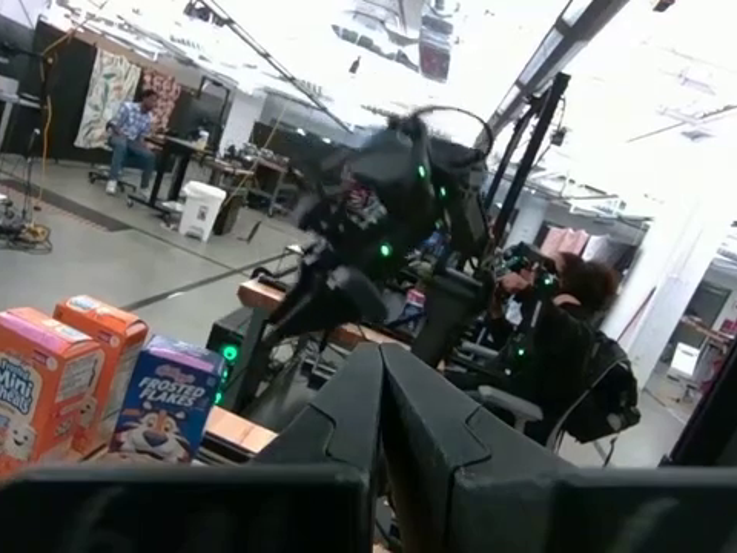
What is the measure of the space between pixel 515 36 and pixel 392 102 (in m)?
1.26

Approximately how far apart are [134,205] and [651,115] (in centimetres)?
530.8

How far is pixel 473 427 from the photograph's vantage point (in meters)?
0.07

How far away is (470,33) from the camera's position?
4.68m

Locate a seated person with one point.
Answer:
(128, 125)

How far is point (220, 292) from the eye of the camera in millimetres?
3958

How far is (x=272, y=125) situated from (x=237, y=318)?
3.42 m

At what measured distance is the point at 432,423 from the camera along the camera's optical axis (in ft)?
0.23

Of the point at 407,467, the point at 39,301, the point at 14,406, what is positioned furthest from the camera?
the point at 39,301

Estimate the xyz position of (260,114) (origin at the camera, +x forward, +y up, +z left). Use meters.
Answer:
(5.210, 1.715, 1.150)

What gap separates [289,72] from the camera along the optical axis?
504.2cm

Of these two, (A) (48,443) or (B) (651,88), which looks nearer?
(A) (48,443)

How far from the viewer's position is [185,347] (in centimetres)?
42.6

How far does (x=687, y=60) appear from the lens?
396.3 centimetres

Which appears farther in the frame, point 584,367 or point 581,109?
point 581,109

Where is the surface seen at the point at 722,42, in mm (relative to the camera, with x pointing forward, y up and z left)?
(3670, 1664, -2508)

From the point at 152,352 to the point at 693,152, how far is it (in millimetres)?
5372

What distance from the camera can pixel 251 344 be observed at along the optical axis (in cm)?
218.7
